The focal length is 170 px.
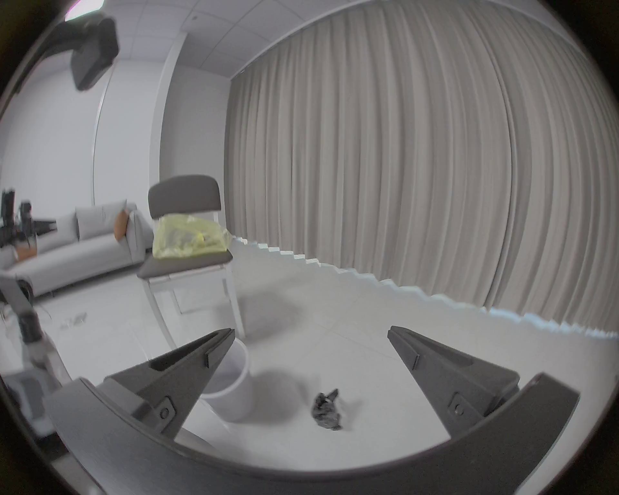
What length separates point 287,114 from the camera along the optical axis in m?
1.568

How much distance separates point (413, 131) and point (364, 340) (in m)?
1.363

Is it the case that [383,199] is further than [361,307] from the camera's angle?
Yes

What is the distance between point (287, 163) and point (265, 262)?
1105mm

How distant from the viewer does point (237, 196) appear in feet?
7.838

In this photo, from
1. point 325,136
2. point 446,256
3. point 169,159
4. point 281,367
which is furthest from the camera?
point 169,159

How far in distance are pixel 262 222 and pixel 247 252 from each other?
439mm

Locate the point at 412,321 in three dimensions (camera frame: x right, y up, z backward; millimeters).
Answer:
(609, -434, -847)

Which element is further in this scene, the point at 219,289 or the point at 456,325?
the point at 219,289

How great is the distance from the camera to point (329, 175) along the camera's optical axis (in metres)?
1.440

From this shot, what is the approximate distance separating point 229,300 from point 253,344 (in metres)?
0.437

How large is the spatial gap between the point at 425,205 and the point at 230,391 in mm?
1358

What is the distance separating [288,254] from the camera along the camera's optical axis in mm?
2013

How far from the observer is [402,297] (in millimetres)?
1100

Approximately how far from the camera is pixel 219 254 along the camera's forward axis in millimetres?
621

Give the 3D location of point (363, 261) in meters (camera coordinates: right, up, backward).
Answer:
(0.463, -0.118, -1.392)

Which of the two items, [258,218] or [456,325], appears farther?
[258,218]

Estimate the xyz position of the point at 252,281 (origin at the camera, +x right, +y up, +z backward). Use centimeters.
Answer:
(-46.7, -27.6, -132.0)

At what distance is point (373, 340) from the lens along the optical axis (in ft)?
2.437

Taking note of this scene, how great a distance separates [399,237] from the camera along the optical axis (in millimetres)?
1157

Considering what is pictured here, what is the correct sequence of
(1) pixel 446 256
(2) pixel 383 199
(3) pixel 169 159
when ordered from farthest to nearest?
(3) pixel 169 159 → (2) pixel 383 199 → (1) pixel 446 256

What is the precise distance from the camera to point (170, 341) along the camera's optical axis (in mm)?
535

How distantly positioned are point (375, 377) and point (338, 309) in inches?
19.06
